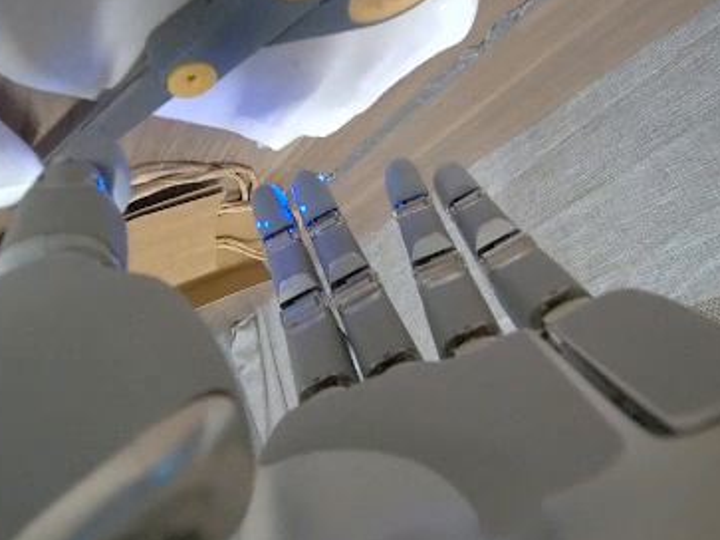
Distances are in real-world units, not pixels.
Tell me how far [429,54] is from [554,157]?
0.34 metres

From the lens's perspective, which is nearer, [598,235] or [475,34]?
[475,34]

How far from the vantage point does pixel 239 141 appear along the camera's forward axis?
230 millimetres

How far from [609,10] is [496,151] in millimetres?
240

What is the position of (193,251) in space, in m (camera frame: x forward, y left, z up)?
(0.302, 0.117, 0.012)

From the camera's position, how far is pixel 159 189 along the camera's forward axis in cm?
22.6

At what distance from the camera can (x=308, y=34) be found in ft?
0.49

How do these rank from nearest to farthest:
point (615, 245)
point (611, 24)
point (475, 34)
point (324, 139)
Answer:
point (475, 34) → point (324, 139) → point (611, 24) → point (615, 245)

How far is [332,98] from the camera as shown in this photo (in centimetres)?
21.4

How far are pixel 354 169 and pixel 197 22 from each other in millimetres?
243

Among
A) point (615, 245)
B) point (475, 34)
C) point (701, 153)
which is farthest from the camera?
point (615, 245)

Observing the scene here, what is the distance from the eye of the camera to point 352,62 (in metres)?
0.19

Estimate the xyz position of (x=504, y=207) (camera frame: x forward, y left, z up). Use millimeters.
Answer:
(541, -174, 71)

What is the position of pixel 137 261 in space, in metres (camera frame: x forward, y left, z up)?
(0.265, 0.137, 0.005)

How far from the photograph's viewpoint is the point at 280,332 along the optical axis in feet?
2.96

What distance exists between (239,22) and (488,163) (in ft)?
1.52

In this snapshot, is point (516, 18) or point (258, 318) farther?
point (258, 318)

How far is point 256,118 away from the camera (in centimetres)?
20.0

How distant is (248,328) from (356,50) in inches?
33.09

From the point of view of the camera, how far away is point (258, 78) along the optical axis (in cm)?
17.4

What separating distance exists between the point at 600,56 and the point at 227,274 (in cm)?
36.6

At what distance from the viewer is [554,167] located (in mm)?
495

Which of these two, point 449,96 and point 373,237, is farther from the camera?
point 373,237
